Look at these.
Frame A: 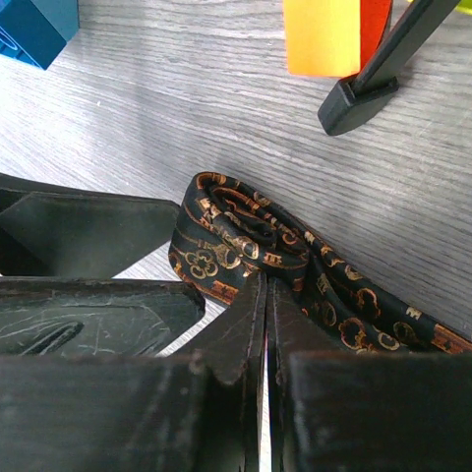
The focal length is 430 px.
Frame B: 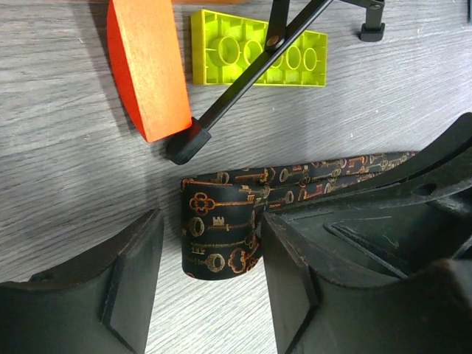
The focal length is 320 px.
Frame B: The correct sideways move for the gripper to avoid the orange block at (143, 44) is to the right.
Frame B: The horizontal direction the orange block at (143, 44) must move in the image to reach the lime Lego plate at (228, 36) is right.
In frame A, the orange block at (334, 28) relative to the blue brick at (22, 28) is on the right.
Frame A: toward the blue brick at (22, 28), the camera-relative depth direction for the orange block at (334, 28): farther
